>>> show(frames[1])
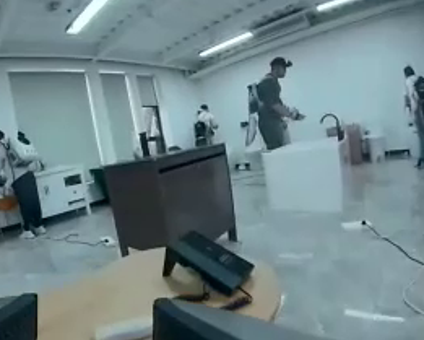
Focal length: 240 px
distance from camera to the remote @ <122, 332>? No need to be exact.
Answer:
0.4 metres.
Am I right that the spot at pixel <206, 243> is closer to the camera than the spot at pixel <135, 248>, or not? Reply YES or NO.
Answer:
YES
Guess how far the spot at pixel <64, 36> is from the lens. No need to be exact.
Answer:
3.1 metres or so.
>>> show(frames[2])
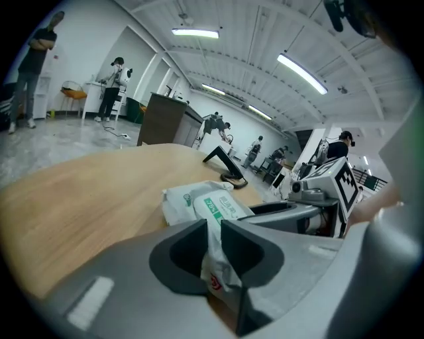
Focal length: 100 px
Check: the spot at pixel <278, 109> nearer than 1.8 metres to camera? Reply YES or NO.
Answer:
NO
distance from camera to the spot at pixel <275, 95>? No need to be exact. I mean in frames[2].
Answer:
Maybe 2.6 metres.
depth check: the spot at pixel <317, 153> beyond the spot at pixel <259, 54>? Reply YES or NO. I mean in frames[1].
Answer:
NO
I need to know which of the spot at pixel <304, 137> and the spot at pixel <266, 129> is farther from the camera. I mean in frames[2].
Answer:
The spot at pixel <266, 129> is deeper.
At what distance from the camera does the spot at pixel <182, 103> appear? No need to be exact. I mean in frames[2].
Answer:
Around 0.8 metres.
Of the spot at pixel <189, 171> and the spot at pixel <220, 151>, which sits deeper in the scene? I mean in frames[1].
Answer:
That would be the spot at pixel <220, 151>.
